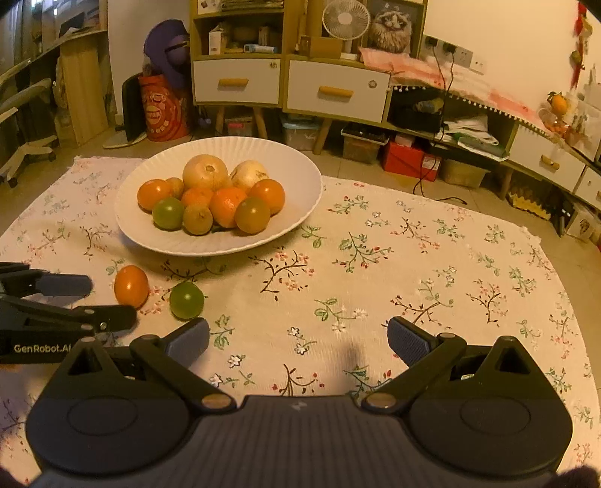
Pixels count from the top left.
From where this photo was taken, how far away is point 328,159 (cm)? Just the number.
109.1
Say whether point 226,312 is located less than 40 cm from the camera that shot this. Write 1 for yes and 0 for no.
1
Find which of point 390,377 and point 198,338 lies farther from the camera.
point 390,377
how far past point 256,290 is point 257,28, depth-wise
Report lengths in cm. Just the number.
63.5
what is distance of point 360,254 to the camera
Report lengths in cm. Just the number.
25.1
